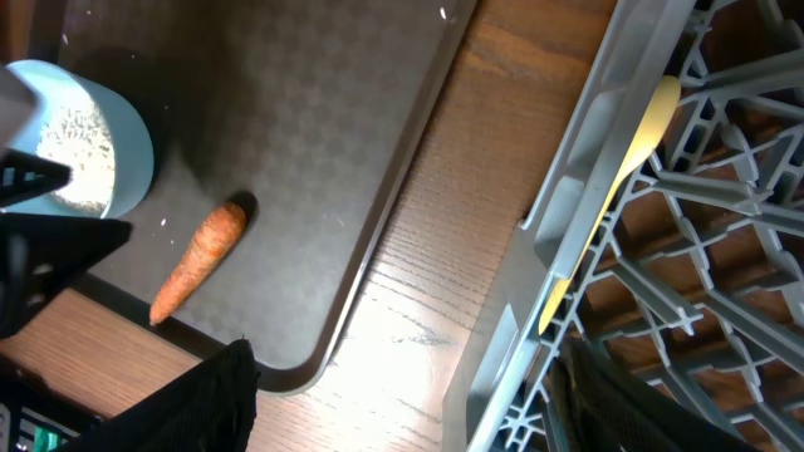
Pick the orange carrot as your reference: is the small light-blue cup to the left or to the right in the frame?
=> Left.
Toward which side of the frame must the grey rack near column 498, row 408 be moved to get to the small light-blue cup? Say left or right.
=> Left.
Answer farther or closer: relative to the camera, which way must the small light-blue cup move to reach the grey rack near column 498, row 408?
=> Closer.
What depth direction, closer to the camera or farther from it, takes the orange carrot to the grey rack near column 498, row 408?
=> Closer.
